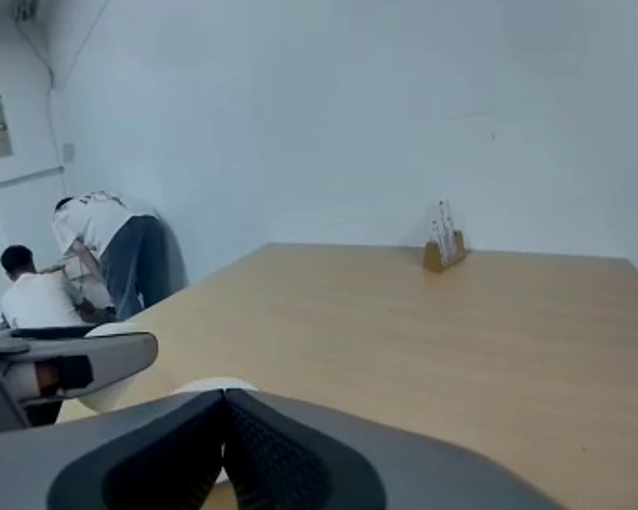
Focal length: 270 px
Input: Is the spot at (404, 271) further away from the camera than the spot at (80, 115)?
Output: no
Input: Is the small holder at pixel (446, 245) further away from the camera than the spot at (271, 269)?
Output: no
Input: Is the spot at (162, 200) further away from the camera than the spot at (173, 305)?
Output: yes
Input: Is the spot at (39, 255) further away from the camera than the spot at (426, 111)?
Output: yes
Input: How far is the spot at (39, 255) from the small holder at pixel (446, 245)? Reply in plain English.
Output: The distance is about 2459 millimetres.
